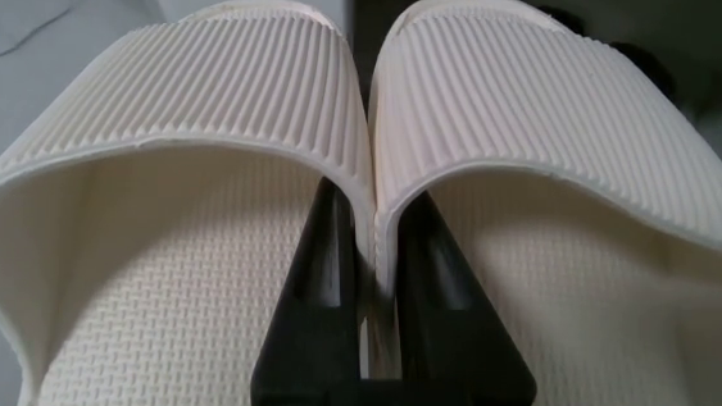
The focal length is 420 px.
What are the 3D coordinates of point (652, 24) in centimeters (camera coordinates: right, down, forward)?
(32.1, -19.7, 47.8)

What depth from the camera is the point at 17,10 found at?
1150 mm

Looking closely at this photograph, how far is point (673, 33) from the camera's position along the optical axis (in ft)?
1.553

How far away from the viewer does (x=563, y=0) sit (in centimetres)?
50.7

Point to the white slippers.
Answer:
(355,203)

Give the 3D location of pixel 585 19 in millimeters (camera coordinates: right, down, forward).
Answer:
(264, -217, 508)

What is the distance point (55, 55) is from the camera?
1.063 meters

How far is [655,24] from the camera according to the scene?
47.6cm

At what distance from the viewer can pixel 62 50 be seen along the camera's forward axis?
1.069 meters

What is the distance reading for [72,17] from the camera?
112.7 centimetres

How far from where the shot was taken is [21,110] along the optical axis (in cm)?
99.0
